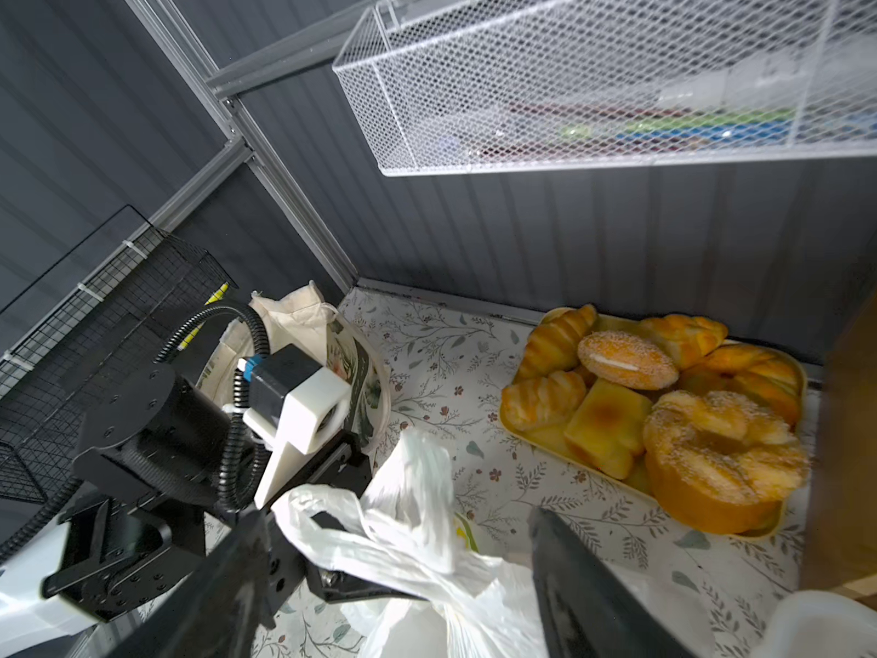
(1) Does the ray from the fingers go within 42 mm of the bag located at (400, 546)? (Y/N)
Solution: N
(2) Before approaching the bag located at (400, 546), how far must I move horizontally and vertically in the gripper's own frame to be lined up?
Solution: right 1 mm / down 94 mm
